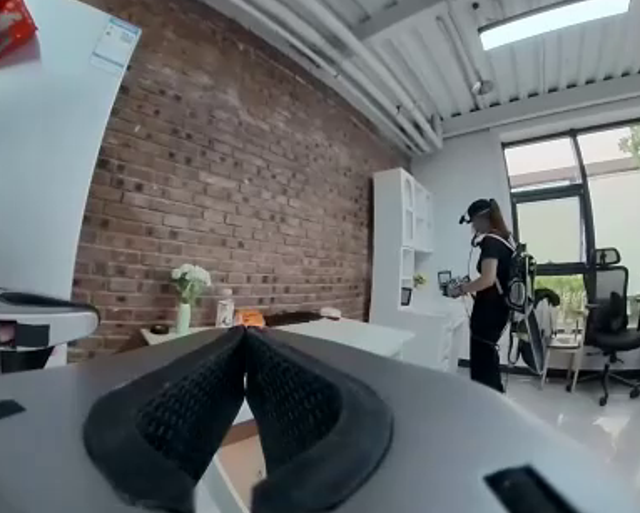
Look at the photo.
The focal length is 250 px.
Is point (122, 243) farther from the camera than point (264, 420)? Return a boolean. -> True
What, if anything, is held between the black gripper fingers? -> Nothing
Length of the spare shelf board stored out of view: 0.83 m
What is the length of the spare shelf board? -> 0.83 m
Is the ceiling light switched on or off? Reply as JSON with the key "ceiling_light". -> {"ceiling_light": "on"}
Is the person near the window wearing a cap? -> Yes, a dark cap
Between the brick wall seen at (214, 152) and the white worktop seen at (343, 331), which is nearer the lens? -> The brick wall.
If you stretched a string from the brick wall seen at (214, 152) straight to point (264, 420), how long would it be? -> 123.9cm.
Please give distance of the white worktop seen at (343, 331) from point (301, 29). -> 181.3cm.
